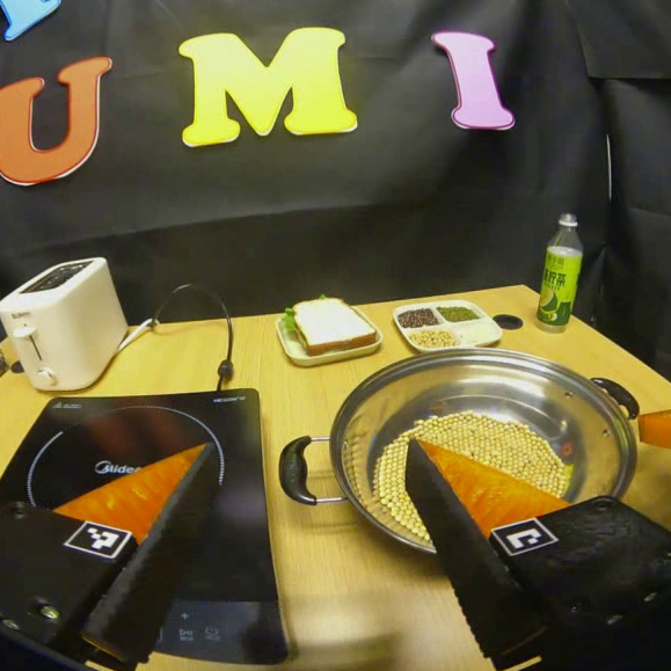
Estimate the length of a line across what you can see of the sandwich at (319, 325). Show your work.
Physical span ≈ 10.4 cm
Edges: (293, 331), (362, 317)
Apparent span = sqrt((362 - 293)^2 + (331 - 317)^2) = 70 px
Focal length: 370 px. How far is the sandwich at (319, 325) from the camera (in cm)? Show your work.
Distance = focal length * physical span / apparent span = 370 * 10.4 / 70 = 55.0 cm
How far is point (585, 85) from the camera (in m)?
0.603
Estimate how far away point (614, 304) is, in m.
0.733
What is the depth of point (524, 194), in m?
0.717
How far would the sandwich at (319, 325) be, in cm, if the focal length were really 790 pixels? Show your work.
Distance = focal length * physical span / apparent span = 790 * 10.4 / 70 = 117.4 cm
